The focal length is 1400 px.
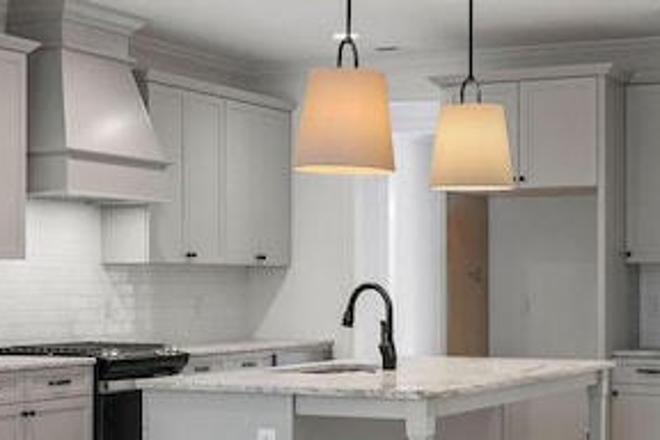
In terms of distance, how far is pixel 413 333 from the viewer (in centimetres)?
974

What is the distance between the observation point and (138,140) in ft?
24.1

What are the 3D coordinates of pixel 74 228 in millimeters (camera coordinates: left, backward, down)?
(1365, -7575, 46)

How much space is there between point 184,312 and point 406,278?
5.99 feet

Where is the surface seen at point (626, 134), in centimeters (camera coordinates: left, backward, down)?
(-168, -797, -49)

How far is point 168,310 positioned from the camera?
828cm

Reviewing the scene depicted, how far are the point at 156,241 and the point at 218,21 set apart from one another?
123 cm

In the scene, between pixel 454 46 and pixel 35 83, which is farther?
pixel 454 46

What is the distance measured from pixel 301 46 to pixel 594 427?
319 centimetres

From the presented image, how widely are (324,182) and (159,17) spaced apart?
183 cm

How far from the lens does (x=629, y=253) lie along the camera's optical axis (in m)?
7.92

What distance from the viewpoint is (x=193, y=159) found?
8.02 meters

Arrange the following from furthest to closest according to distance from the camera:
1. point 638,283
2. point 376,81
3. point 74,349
point 638,283, point 74,349, point 376,81

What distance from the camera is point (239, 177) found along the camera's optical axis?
842cm

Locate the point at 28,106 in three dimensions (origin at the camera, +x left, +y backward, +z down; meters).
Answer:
(1.47, -6.96, -0.55)

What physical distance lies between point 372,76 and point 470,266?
378 centimetres

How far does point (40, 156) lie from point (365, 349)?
2.83 meters

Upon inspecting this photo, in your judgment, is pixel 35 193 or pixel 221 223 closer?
pixel 35 193

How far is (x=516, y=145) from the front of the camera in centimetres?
786

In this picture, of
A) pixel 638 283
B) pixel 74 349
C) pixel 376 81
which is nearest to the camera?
pixel 376 81

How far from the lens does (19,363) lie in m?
6.23

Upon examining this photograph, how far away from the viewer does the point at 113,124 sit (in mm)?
7158
